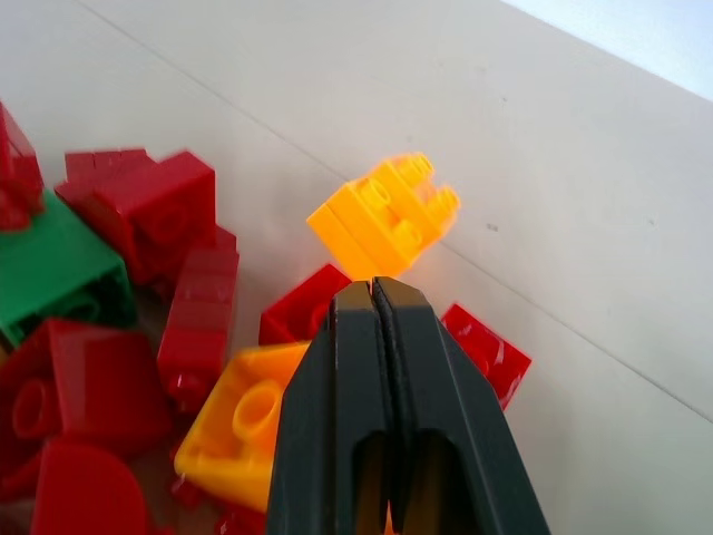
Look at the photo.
**Question:** What is the true 3D distance from the yellow brick @ <384, 217> to the green block @ <56, 269>?
A: 0.053 m B: 0.180 m C: 0.097 m
**Answer:** C

**Question:** depth of the yellow brick @ <384, 217>
A: 0.105 m B: 0.147 m
**Answer:** B

**Question:** What depth does the camera see the green block @ <56, 269> at?
A: 0.119 m B: 0.916 m C: 0.463 m D: 0.234 m
**Answer:** A

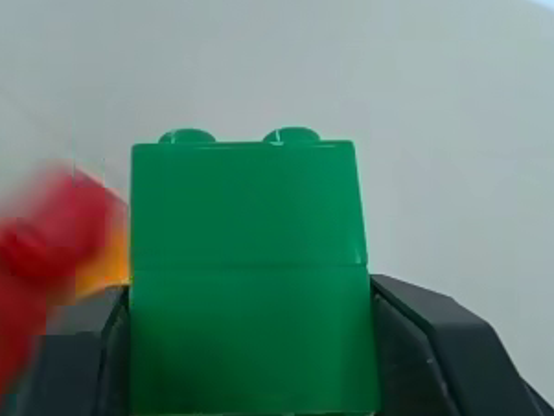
**Question:** What is the true 3D distance from the spot at pixel <212, 173> to the spot at pixel <197, 203> (metres)?
**Answer:** 0.005 m

**Question:** depth of the block @ <251, 286>
A: 0.045 m B: 0.093 m
**Answer:** B

**Question:** What depth does the camera see the spot at pixel <212, 173> at?
A: 0.142 m B: 0.098 m
**Answer:** B

